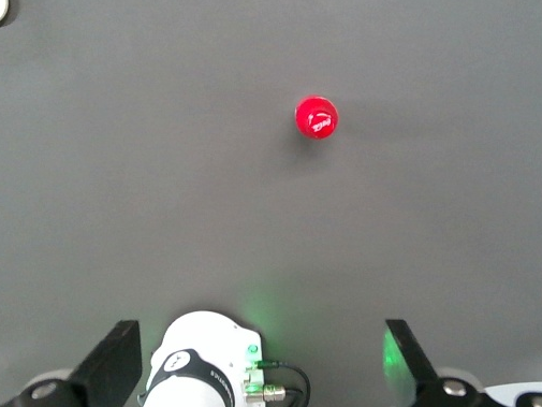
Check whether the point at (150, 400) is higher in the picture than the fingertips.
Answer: no
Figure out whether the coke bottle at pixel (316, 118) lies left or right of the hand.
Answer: right
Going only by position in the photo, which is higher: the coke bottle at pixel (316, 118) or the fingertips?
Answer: the coke bottle at pixel (316, 118)
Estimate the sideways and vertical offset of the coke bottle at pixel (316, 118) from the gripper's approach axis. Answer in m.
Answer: 0.042 right / 0.087 up
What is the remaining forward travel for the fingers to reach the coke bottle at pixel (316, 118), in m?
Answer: 0.301
